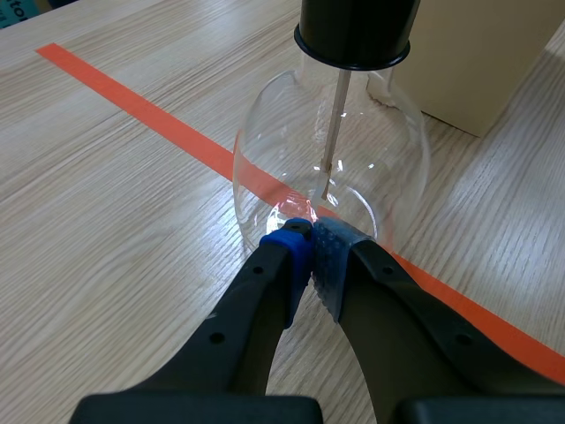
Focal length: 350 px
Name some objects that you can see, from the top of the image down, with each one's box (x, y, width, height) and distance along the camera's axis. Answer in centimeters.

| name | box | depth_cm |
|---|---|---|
| black cylindrical lid | [295, 0, 124, 71] | 10.3 |
| cardboard box | [395, 0, 170, 136] | 23.3 |

